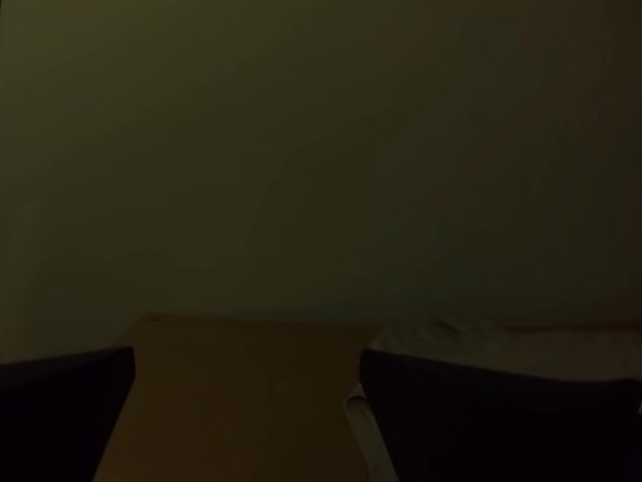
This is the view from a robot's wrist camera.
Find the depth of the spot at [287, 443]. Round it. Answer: 28 cm
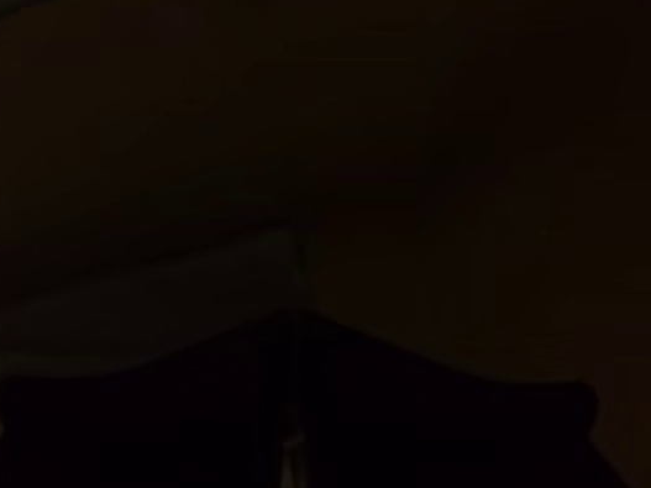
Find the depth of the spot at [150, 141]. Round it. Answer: 18 cm
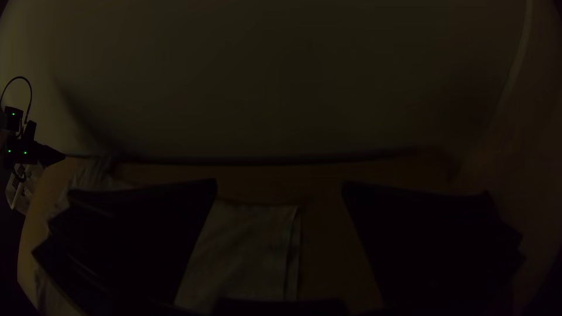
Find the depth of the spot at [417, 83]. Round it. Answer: 26 cm
